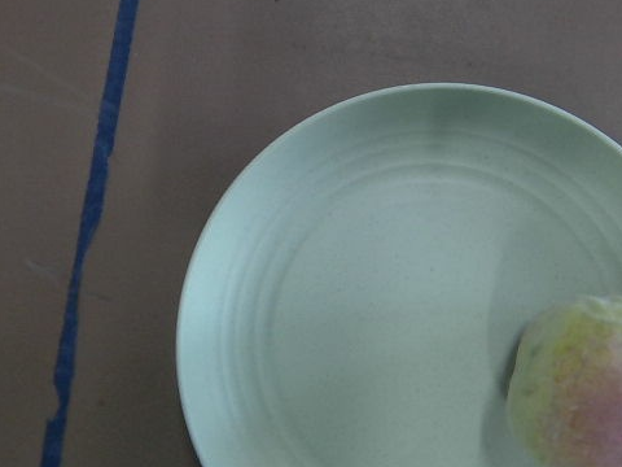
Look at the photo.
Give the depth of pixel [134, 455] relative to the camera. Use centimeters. 29.2 centimeters.
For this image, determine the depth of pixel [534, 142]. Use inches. 10.7 inches.
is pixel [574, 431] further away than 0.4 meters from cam No.
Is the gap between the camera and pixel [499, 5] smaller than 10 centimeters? No.
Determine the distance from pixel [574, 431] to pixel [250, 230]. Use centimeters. 15.2 centimeters.
